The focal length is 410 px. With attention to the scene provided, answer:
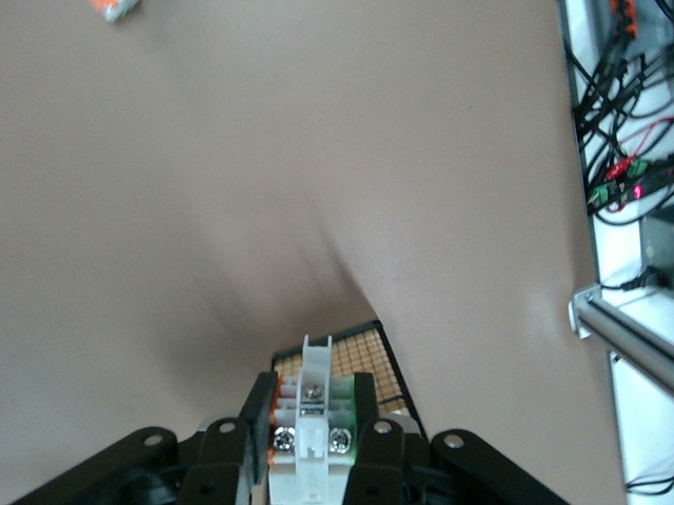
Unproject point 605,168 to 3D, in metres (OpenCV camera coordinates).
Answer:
(0.340, -0.113, 0.521)

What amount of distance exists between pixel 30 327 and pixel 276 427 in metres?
0.525

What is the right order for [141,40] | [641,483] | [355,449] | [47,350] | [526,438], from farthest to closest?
[641,483]
[526,438]
[47,350]
[141,40]
[355,449]

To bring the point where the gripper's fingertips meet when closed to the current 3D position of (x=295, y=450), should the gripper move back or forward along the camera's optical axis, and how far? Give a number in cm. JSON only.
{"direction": "back", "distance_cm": 3.2}

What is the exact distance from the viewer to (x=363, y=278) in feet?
1.765

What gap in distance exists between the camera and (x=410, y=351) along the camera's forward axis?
1.931 ft

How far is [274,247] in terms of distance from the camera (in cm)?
50.8

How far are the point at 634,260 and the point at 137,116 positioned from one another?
2.216 ft

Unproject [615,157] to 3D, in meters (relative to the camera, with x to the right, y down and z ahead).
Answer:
(0.352, -0.127, 0.517)

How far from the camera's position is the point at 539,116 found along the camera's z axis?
1.601 ft

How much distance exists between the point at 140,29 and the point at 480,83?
368 millimetres

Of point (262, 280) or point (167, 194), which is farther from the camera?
point (262, 280)

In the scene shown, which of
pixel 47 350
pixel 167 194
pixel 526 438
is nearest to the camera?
pixel 167 194

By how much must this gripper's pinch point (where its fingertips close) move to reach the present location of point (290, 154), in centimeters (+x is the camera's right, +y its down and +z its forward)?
(-4.7, -18.0, 30.5)

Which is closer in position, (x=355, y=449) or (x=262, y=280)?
(x=355, y=449)

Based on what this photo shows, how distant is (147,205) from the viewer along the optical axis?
0.471 metres

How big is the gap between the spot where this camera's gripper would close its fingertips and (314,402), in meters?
0.033

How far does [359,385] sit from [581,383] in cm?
65.3

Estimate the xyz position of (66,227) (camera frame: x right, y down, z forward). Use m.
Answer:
(-0.317, -0.034, 0.469)

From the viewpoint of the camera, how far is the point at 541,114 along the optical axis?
0.487 m

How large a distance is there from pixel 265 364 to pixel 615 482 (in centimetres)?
69.6

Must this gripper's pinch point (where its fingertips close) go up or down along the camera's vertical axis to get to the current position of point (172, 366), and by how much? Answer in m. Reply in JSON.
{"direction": "down", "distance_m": 0.087}

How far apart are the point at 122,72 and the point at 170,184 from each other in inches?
4.81

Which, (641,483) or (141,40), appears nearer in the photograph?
(141,40)

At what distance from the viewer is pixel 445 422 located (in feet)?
2.119

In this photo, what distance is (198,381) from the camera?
565 mm

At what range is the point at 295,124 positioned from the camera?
0.458m
